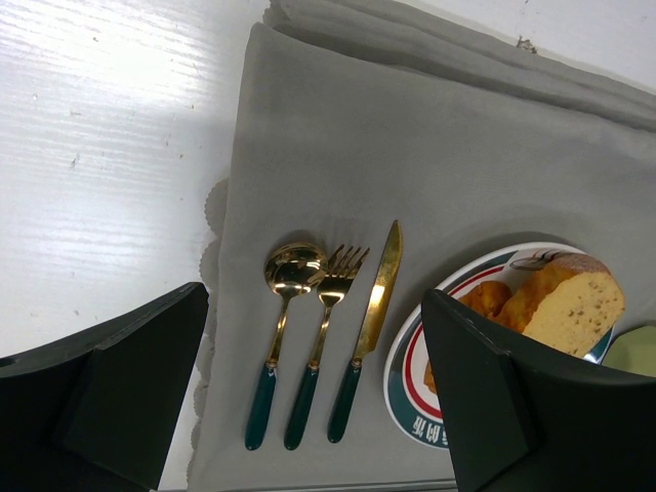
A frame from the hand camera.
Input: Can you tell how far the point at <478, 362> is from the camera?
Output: Its depth is about 9.6 centimetres.
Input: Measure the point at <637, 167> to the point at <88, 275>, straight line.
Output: I get 37.1 centimetres.
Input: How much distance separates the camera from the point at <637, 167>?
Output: 27.8 centimetres from the camera.
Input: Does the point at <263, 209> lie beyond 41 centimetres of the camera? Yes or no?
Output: no
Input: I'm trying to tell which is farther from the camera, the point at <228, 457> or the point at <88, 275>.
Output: the point at <228, 457>
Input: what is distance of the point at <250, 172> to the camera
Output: Its depth is about 21.7 centimetres.
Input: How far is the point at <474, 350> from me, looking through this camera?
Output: About 9.9 centimetres from the camera.
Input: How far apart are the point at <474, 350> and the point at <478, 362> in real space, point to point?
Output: That's roughly 0.4 centimetres.
